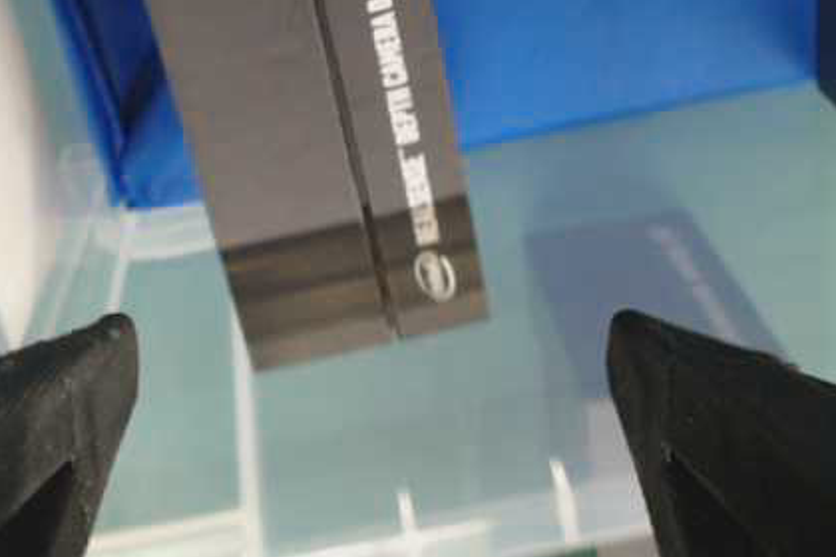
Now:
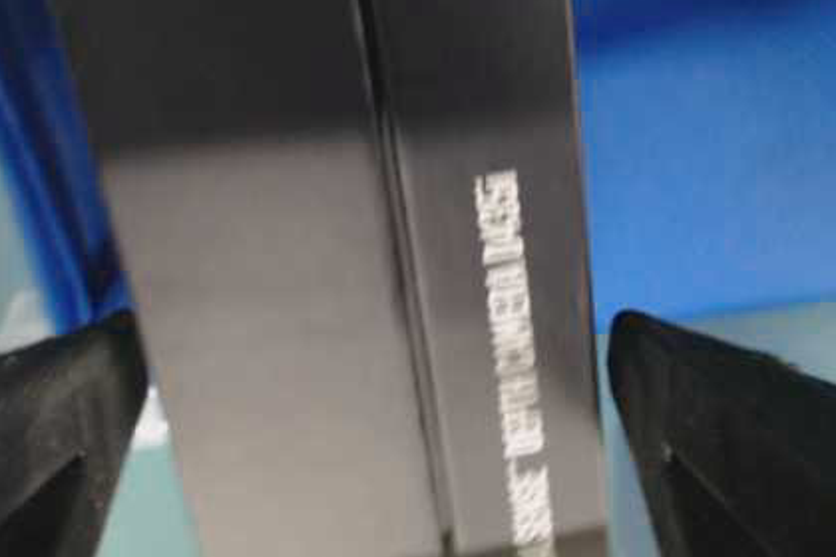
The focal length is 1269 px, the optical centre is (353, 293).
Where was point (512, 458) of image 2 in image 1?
[400, 145]
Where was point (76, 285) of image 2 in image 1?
[113, 122]
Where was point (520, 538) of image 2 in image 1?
[412, 203]
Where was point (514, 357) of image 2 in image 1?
[394, 75]
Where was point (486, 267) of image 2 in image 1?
[370, 14]
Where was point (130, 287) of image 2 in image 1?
[161, 38]
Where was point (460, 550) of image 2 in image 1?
[375, 215]
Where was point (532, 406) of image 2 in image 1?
[409, 110]
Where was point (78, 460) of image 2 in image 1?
on the gripper
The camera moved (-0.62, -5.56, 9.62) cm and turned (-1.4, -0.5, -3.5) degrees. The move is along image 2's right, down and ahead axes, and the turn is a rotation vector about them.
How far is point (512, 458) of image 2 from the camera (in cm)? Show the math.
Same point in image 1: (400, 145)
Lens distortion: small
Without the rotation = (400, 145) rotated by (1.4, 0.5, 3.5) degrees = (421, 117)
Disparity in y = 117 - 458 = -341 px
Pixels from centre = 117 - 293 = -176 px
Depth = (focal length * move down - pixels from centre * move ahead) / disparity = (1269 * (-5.56) - (-176) * 9.62) / (-341) = (-7055.64 - (-1693.12)) / (-341) = -5362.52 / (-341) = 15.7 cm
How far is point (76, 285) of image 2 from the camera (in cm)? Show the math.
Same point in image 1: (113, 122)
Lens distortion: small
Without the rotation = (113, 122) rotated by (1.4, 0.5, 3.5) degrees = (135, 77)
Disparity in y = 77 - 285 = -208 px
Pixels from centre = 77 - 293 = -216 px
Depth = (focal length * move down - pixels from centre * move ahead) / disparity = (1269 * (-5.56) - (-216) * 9.62) / (-208) = (-7055.64 - (-2077.92)) / (-208) = -4977.72 / (-208) = 23.9 cm
